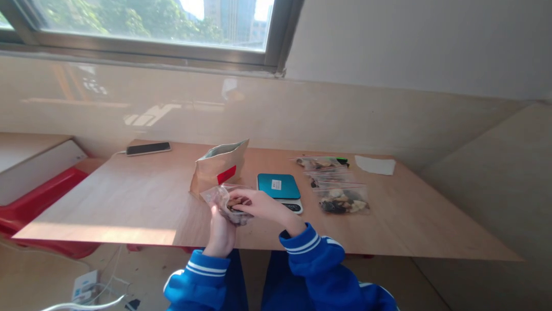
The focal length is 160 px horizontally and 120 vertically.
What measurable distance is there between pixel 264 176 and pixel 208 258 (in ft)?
1.16

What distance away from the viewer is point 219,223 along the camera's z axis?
0.30m

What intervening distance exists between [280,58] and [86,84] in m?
1.73

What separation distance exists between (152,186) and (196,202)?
0.17 m

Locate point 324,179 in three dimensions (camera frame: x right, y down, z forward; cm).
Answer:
(15.8, 11.1, 59.9)

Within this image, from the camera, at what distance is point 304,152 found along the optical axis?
79.7 centimetres

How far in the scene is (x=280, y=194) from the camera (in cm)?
50.4

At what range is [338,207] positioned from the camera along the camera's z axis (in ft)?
1.70

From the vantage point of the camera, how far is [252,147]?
2.555 feet

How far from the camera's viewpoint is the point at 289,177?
0.59m

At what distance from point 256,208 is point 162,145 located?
0.59 m

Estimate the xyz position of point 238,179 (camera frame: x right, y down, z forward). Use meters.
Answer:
(-0.136, 0.116, 0.561)

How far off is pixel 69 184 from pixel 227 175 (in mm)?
718

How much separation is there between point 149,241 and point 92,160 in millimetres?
747

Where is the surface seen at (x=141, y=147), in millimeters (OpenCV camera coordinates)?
(-548, -41, 582)

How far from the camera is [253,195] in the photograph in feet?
1.05

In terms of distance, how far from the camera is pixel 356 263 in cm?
94.8

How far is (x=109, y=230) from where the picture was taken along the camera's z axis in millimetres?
324
